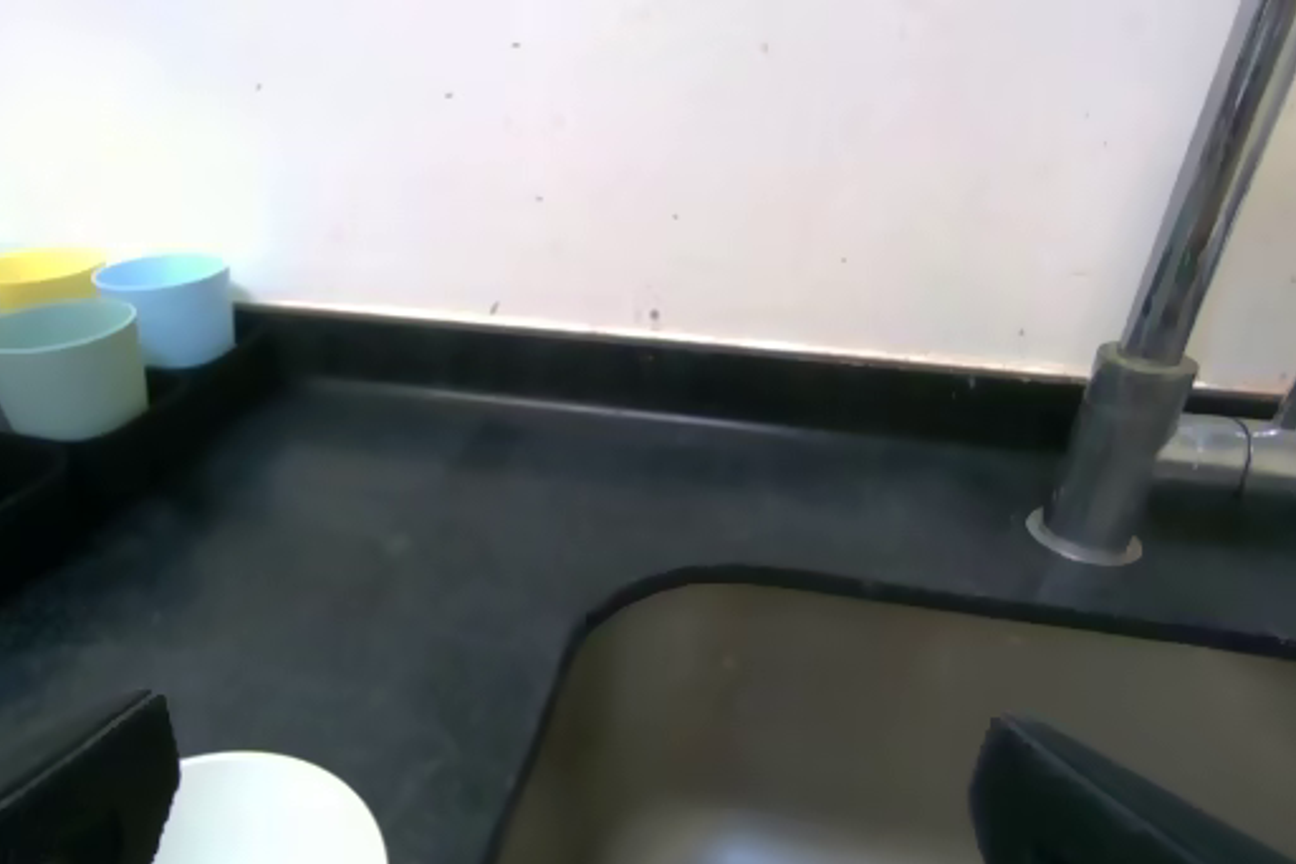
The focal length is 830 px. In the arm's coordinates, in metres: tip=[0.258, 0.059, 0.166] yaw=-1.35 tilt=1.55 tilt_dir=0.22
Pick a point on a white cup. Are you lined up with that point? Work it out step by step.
White cup: pixel (271, 834)
Going straight down, the gripper lands: below the image
Offset right in the image ~ -0.068 m
Offset up in the image ~ 0.042 m
Image right, in the arm's axes = (cos(yaw), sin(yaw)) = (cos(-1.35), sin(-1.35)) = (0.219, -0.976)
Image up, in the arm's axes = (-sin(yaw), cos(yaw)) = (0.976, 0.219)
Move = offset right * image right + offset up * image up = -0.068 * (0.219, -0.976) + 0.042 * (0.976, 0.219) = (0.026, 0.076) m
New position = tip + move = (0.258, 0.059) + (0.026, 0.076) = (0.284, 0.135) m
Length of the move = sqrt(0.026**2 + 0.076**2) = 0.080 m
Lined up (within 0.02 m)? 0.080 >= 0.02, so no
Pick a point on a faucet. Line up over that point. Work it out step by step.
Faucet: pixel (1193, 231)
Going straight down, the gripper lands: below the image
Offset right in the image ~ 0.234 m
Offset up in the image ~ 0.255 m
Image right, in the arm's axes = (cos(yaw), sin(yaw)) = (cos(-1.35), sin(-1.35)) = (0.219, -0.976)
Image up, in the arm's axes = (-sin(yaw), cos(yaw)) = (0.976, 0.219)
Move = offset right * image right + offset up * image up = 0.234 * (0.219, -0.976) + 0.255 * (0.976, 0.219) = (0.300, -0.173) m
New position = tip + move = (0.258, 0.059) + (0.300, -0.173) = (0.558, -0.114) m
Length of the move = sqrt(0.300**2 + (-0.173)**2) = 0.346 m
Lined up before the move (within 0.02 m)? 0.346 >= 0.02, so no
